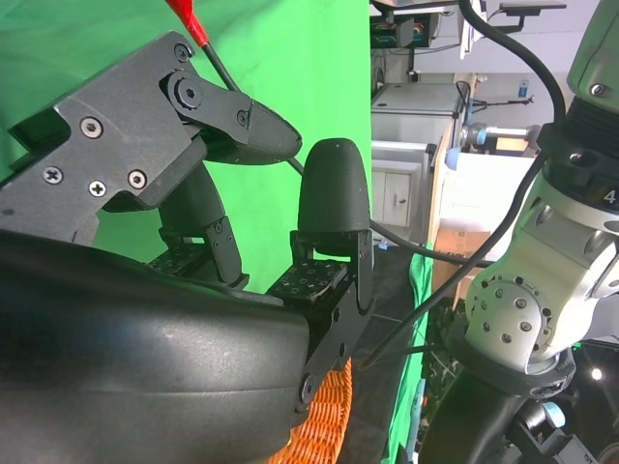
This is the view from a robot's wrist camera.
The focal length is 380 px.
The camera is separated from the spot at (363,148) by 68.3 centimetres.
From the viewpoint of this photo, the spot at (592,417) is 399.8 centimetres away.
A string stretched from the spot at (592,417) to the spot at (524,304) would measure 513.7 centimetres.
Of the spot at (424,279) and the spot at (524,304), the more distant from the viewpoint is the spot at (424,279).
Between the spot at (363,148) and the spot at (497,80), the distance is 394.7 centimetres.
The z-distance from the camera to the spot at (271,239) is 38.6 centimetres.
